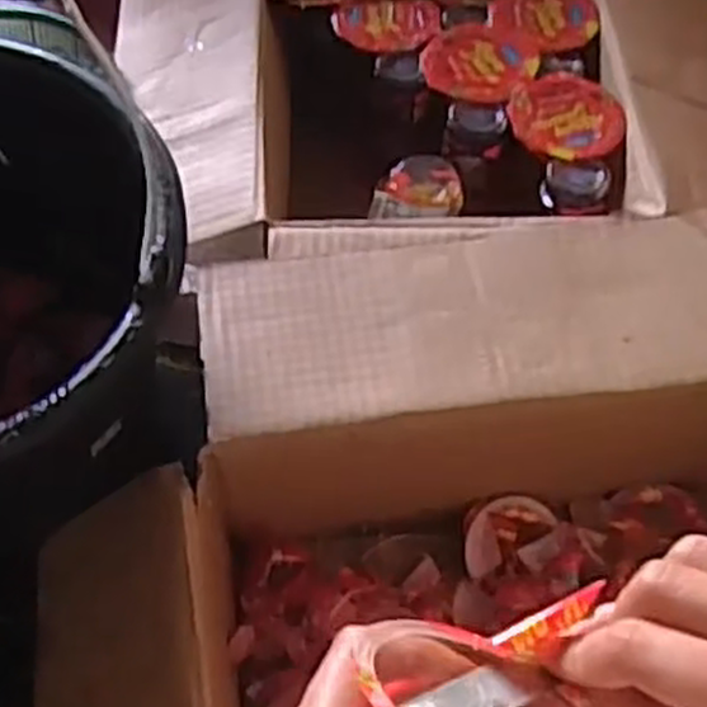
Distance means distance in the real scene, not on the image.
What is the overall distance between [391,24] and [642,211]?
22.8 cm

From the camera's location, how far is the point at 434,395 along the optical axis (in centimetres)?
53.2

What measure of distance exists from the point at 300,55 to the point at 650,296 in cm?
30.8

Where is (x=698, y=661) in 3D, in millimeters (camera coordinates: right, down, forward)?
(84, 76, 251)

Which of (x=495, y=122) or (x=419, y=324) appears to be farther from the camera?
(x=495, y=122)

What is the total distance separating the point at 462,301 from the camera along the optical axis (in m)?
0.563

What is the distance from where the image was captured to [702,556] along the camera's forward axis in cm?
27.5

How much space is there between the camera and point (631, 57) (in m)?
0.698

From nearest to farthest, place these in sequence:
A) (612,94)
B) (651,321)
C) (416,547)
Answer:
(651,321) < (416,547) < (612,94)

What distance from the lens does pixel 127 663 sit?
1.552 ft

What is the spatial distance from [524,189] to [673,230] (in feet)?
0.391

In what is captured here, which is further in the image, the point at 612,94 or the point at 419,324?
the point at 612,94

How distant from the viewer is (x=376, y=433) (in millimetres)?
612

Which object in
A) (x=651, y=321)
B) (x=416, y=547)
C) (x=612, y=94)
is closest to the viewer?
(x=651, y=321)

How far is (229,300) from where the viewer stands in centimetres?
56.0

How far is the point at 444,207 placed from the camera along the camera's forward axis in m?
0.639

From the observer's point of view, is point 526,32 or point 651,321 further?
point 526,32

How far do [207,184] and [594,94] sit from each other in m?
0.263

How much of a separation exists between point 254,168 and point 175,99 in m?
0.110

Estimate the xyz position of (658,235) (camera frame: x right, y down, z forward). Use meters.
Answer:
(0.173, -0.067, 0.593)

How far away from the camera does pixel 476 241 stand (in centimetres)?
58.8

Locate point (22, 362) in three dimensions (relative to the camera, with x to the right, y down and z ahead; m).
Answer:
(-0.198, 0.005, 0.570)

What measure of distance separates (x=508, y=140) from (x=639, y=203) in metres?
0.095
